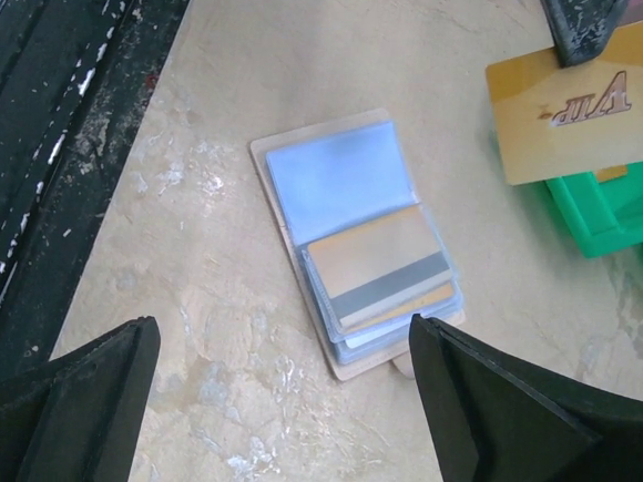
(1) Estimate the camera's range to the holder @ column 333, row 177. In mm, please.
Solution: 311 millimetres
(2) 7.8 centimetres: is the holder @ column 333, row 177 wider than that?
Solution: Yes
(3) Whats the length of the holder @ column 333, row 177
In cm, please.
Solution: 17.1 centimetres
